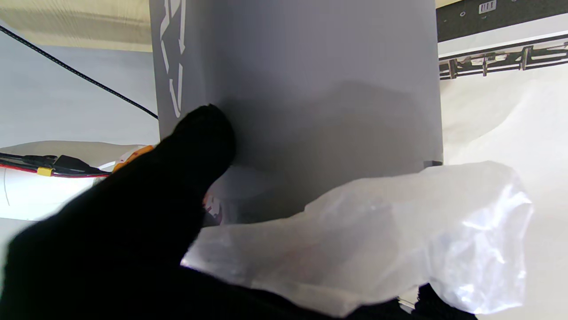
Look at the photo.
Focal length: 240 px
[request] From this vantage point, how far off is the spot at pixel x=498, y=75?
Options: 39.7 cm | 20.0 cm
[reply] 39.7 cm
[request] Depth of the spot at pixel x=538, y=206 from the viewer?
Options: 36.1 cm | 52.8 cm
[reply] 36.1 cm
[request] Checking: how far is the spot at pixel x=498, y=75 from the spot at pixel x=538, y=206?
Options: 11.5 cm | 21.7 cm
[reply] 21.7 cm
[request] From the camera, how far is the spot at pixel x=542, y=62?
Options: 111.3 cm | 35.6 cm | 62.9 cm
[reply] 35.6 cm
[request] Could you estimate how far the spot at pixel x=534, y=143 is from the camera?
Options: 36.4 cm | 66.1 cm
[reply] 36.4 cm
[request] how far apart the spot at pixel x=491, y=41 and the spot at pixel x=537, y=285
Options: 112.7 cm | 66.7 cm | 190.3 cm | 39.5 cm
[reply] 39.5 cm
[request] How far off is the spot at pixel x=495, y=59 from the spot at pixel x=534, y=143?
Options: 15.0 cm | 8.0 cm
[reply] 15.0 cm
